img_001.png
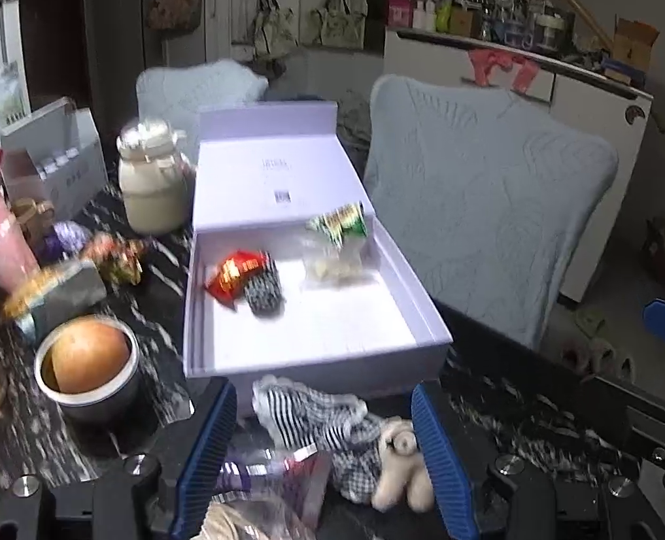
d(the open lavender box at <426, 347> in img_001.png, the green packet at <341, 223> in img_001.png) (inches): 7.8
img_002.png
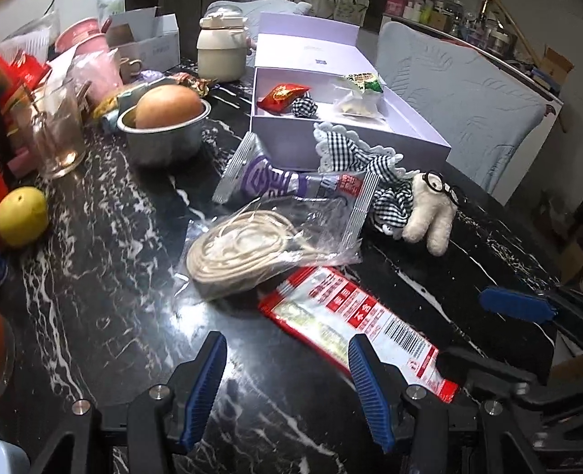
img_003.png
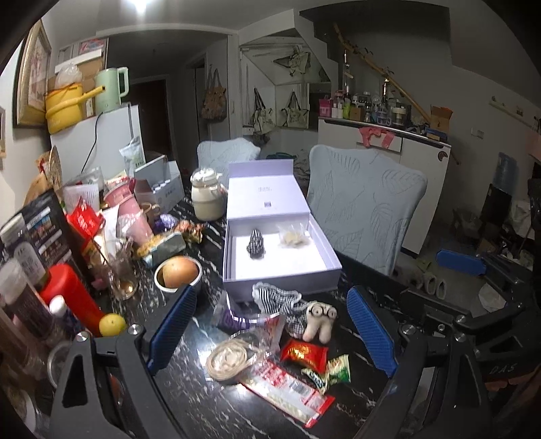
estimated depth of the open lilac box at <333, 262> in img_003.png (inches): 15.9
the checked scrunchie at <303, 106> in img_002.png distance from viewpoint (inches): 13.5
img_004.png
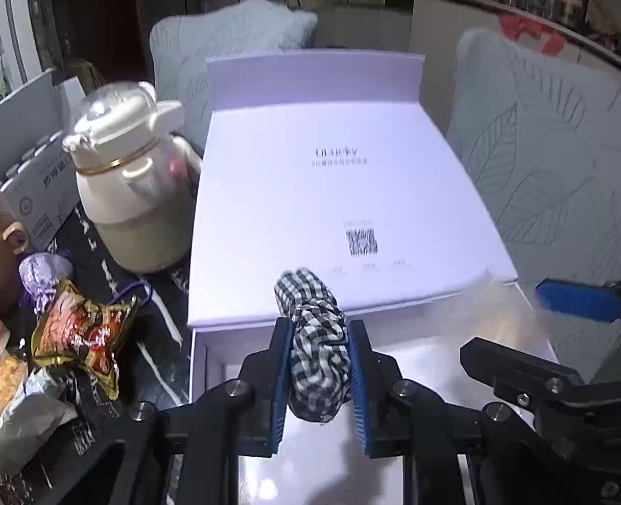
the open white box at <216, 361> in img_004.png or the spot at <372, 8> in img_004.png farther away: spot at <372, 8> in img_004.png
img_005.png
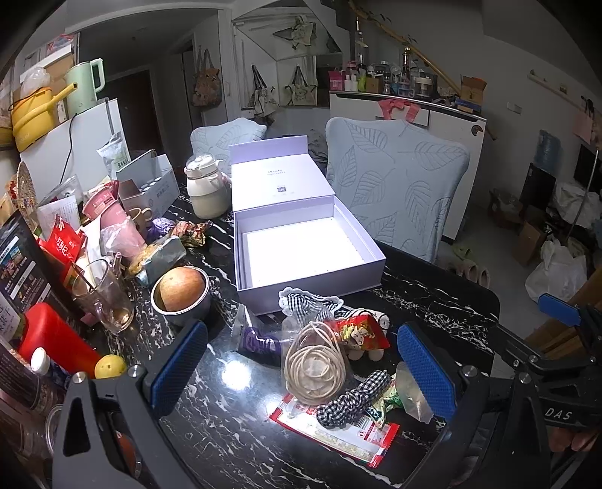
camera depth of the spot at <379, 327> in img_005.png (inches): 8.4
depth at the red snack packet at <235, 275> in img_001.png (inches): 16.3
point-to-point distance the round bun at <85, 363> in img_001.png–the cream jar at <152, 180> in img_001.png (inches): 11.6
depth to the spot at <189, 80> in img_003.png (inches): 97.8
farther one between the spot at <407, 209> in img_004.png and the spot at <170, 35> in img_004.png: spot at <170, 35> in img_004.png
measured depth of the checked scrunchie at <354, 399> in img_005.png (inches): 7.8
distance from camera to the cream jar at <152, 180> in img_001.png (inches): 19.0
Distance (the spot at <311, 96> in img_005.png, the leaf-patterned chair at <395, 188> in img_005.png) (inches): 88.0
